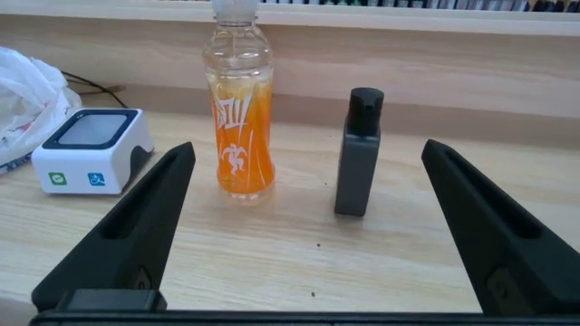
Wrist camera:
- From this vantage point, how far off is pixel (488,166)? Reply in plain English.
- Measured from the camera, pixel (488,166) is 43.8 cm away.
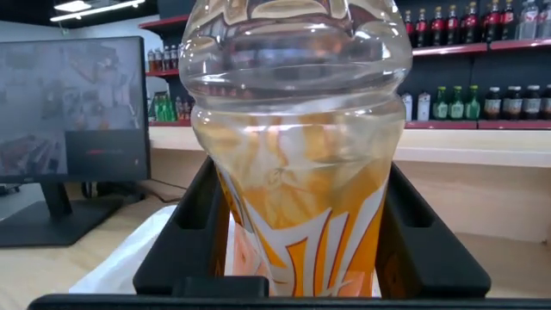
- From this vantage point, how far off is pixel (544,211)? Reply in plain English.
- Measured from the camera, pixel (544,211) is 43.7 cm away.
